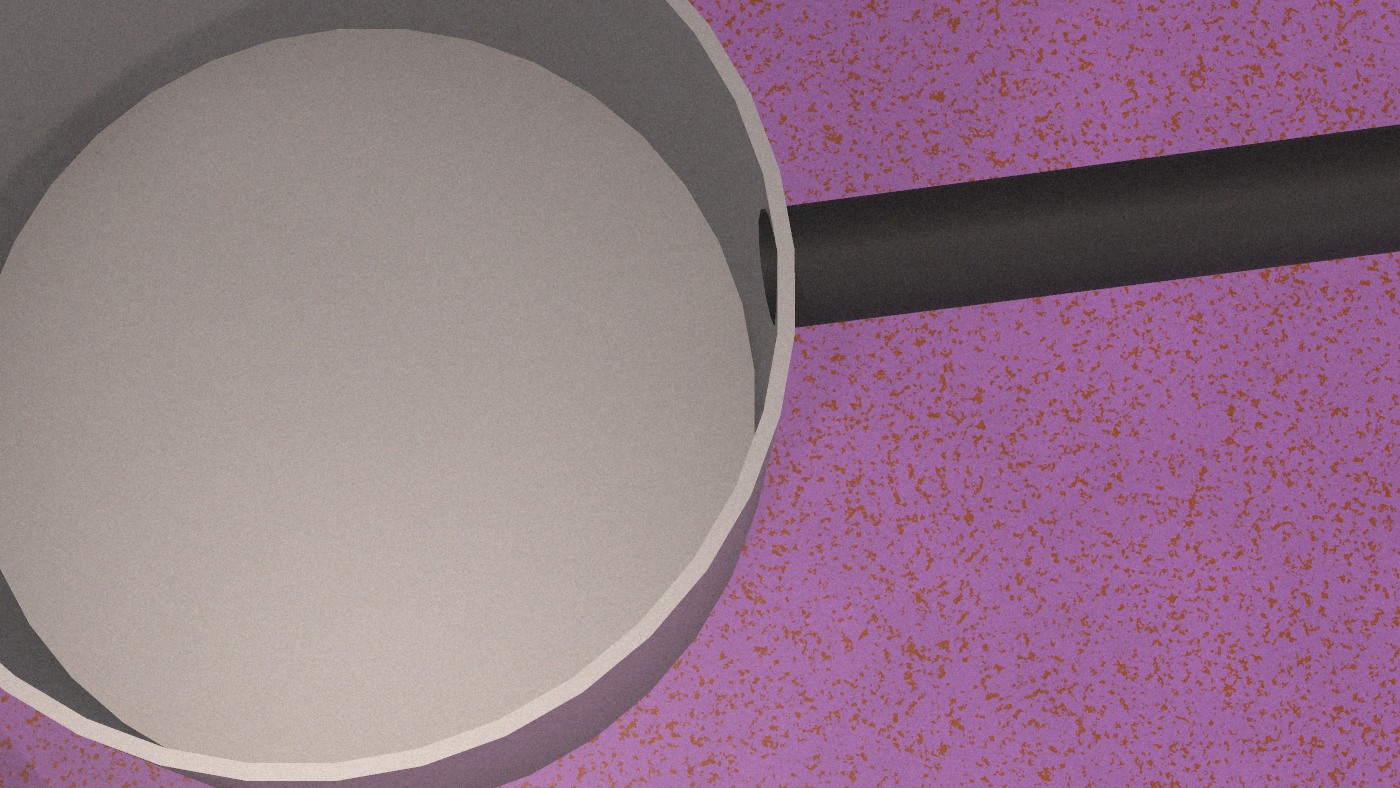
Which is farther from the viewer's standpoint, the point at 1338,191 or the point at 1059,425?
the point at 1059,425

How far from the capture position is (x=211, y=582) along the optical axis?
2.018 ft

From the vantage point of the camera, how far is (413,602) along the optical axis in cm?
61.4

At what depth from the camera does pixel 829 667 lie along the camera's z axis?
0.615 meters

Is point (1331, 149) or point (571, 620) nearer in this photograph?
point (1331, 149)

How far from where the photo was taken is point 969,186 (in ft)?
1.760

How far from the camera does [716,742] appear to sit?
612mm

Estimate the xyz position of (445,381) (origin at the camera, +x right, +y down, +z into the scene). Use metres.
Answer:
(-0.052, -0.003, 0.624)

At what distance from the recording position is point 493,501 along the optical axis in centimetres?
61.8

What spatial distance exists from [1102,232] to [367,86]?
0.180 metres

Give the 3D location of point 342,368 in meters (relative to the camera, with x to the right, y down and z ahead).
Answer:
(-0.072, -0.005, 0.624)

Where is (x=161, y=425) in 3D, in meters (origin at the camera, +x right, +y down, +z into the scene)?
(-0.109, 0.006, 0.622)

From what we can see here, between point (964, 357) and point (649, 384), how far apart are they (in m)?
0.065

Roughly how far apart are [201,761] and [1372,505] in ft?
0.809

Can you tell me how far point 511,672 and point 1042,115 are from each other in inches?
6.27

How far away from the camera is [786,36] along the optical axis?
644 mm

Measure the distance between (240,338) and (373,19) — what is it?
0.071 m

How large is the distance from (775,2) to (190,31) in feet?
0.398

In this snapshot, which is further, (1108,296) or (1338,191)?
(1108,296)

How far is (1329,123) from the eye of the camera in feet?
2.098

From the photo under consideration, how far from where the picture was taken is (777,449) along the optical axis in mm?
625
